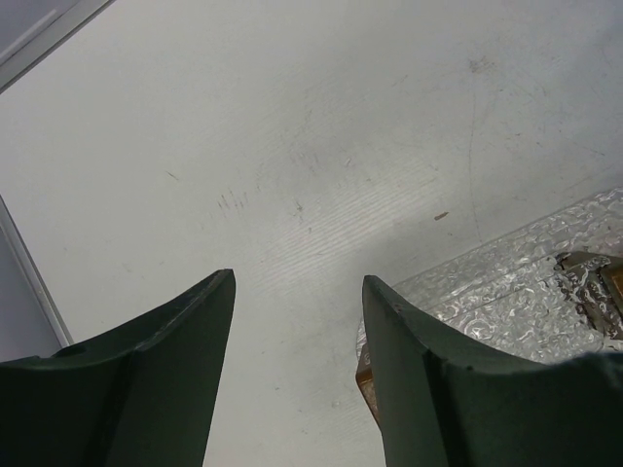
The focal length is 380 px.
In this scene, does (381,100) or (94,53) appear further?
(94,53)

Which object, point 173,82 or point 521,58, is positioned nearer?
point 521,58

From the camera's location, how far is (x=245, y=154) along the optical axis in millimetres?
362

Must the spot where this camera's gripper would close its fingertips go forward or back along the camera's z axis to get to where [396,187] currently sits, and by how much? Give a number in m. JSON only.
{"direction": "forward", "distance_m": 0.184}

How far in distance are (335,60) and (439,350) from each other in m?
0.323

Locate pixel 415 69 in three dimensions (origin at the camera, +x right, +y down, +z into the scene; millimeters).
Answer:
(91, -145, 328)

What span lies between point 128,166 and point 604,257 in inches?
16.19

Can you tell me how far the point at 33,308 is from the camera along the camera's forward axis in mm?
440

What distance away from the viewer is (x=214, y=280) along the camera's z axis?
5.16 inches

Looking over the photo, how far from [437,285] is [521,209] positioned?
9.2 centimetres

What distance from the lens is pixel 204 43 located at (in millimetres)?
369

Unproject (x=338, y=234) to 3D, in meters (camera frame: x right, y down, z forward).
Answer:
(0.026, -0.003, 0.346)

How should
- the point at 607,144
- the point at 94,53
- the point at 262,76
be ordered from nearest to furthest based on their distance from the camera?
the point at 607,144 → the point at 262,76 → the point at 94,53

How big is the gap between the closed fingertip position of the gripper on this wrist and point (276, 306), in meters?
0.217

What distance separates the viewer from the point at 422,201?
0.330 metres

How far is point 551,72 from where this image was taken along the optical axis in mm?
306

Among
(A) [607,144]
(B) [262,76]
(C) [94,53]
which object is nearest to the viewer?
(A) [607,144]

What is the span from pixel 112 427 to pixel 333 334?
297mm

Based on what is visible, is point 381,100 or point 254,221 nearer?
point 381,100

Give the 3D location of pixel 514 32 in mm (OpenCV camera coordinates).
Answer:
(169, -169, 311)

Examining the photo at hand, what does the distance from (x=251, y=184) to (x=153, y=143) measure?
0.372 ft

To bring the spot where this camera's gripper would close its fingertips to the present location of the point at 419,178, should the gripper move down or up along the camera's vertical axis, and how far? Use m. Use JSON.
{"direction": "up", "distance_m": 0.068}

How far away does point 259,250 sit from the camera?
1.187 ft

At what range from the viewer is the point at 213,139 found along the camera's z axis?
1.210 feet

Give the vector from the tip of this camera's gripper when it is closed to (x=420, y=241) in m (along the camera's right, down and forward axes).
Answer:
(0.101, -0.014, 0.181)

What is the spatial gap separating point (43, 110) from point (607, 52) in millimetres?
535

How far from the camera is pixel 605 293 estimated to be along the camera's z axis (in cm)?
23.7
